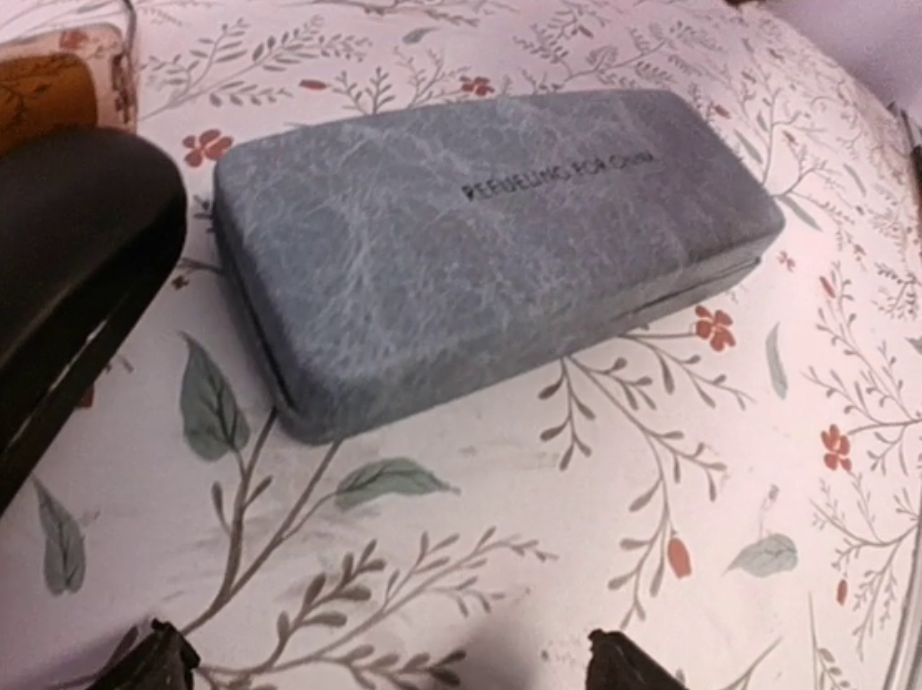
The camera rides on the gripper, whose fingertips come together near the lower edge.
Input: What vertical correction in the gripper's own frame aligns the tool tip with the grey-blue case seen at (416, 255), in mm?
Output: up by 63mm
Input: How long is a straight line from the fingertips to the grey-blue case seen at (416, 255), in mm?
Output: 76mm
